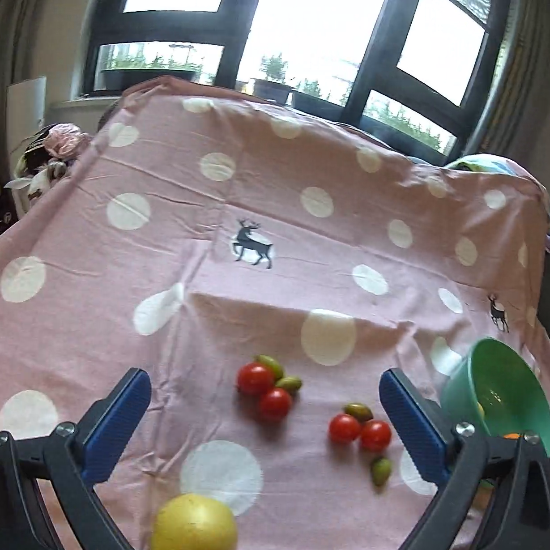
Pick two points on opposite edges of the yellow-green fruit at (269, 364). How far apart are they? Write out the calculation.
Physical size ≈ 3.0 cm
Edges: (260, 355), (282, 377)
Size in pixels = √((282 - 260)² + (377 - 355)²) = 31 px
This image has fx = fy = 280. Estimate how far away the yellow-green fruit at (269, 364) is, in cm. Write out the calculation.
Depth = focal length × physical size / size in pixels = 280 × 3.0 / 31 = 27.1 cm
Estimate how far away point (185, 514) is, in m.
0.117
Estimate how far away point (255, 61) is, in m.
0.881
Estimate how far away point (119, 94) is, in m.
0.844
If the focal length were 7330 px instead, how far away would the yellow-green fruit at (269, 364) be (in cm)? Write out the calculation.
Depth = focal length × physical size / size in pixels = 7330 × 3.0 / 31 = 709.4 cm
